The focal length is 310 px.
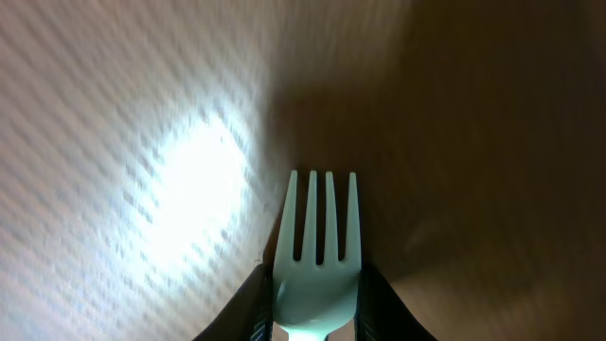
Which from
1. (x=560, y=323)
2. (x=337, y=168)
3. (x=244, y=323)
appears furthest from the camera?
(x=560, y=323)

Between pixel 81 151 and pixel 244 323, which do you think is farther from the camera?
pixel 81 151

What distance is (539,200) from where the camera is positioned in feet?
0.275

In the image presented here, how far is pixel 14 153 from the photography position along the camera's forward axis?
8.4cm

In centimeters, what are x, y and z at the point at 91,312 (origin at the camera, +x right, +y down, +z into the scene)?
(-7.6, 5.0, 10.8)

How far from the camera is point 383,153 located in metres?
0.080

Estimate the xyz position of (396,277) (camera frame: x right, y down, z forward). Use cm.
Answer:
(2.8, 3.3, 9.6)

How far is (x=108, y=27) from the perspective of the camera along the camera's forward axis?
0.070 metres

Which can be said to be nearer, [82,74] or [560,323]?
[82,74]

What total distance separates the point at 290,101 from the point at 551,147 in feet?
0.221

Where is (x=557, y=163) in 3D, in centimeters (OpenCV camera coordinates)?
(6.6, -0.2, 7.9)

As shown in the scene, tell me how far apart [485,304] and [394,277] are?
3.3 centimetres

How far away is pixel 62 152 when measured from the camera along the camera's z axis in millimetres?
83

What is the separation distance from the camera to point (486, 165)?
0.080 m

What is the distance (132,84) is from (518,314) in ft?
0.443

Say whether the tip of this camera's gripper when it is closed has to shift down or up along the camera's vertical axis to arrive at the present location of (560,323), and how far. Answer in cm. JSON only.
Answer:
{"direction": "down", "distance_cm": 1.7}

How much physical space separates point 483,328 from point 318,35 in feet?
0.354

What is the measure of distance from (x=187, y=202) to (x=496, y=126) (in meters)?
0.085

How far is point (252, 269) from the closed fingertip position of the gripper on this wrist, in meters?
0.016

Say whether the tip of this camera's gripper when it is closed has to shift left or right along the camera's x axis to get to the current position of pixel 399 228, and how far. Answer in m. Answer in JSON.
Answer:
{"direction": "right", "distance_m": 0.028}

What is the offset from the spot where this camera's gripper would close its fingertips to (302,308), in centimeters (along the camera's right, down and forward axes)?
(0.0, 0.3, -1.3)

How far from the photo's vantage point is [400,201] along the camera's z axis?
85 millimetres

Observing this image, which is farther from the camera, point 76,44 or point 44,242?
point 44,242

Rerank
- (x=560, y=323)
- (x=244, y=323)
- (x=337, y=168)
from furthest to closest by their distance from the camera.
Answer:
(x=560, y=323)
(x=337, y=168)
(x=244, y=323)

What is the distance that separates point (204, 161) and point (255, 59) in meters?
0.030

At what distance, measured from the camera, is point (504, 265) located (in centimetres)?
9.3

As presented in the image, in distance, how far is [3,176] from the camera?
3.42 inches
